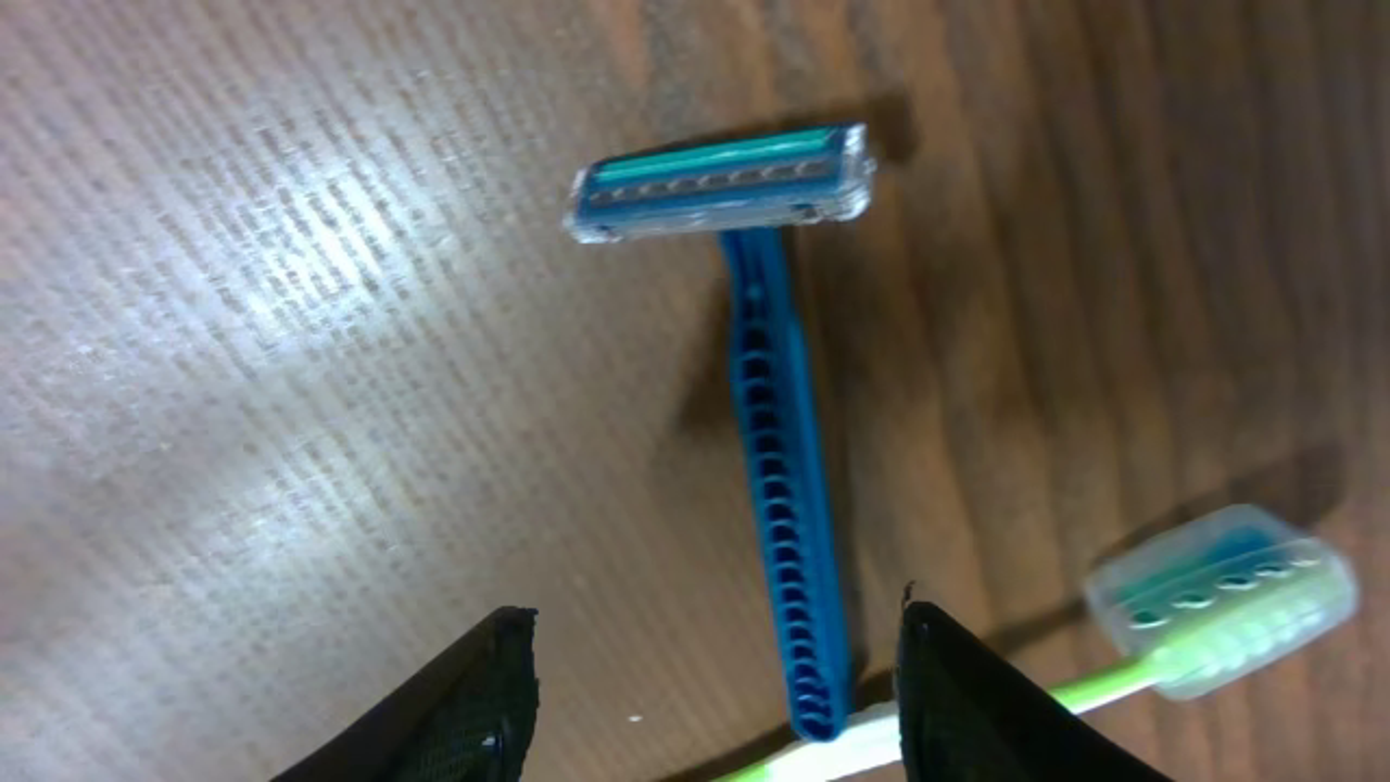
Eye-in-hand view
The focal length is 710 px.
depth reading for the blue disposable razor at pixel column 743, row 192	4 inches.
